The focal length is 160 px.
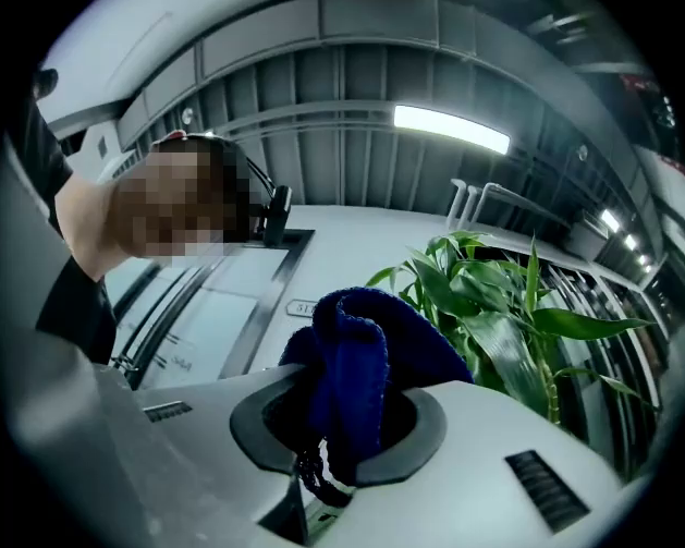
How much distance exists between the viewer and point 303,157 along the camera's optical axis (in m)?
1.654

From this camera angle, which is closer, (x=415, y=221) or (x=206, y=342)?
(x=206, y=342)

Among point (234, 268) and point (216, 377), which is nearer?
point (216, 377)

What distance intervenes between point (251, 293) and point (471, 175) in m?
2.481

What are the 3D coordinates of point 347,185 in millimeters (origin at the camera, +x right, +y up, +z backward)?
(63, 1060, -1844)

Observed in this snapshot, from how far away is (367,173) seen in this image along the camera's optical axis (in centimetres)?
169.8

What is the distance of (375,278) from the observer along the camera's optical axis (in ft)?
1.620

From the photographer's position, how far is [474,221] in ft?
5.122

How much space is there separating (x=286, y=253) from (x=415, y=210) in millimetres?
1613

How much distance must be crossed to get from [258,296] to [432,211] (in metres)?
2.111

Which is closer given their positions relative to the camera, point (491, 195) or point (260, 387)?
point (260, 387)

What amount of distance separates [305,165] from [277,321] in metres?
1.781

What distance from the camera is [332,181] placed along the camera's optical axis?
5.997 ft

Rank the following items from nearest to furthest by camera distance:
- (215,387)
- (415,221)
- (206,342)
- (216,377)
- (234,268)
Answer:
(215,387) → (216,377) → (206,342) → (234,268) → (415,221)

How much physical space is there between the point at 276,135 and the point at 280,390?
7.471 ft

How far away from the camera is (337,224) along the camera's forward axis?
1.610 meters

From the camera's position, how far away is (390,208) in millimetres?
1940

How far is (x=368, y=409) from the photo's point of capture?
0.215 feet

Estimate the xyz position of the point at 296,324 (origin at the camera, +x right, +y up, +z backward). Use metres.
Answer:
(-0.235, -0.257, -0.813)

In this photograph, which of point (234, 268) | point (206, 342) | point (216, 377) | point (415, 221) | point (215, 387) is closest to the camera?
point (215, 387)

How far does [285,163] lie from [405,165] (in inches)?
54.88

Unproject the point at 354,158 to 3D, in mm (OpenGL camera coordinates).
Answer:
(129, 1281, -1611)

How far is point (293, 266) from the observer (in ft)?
3.684
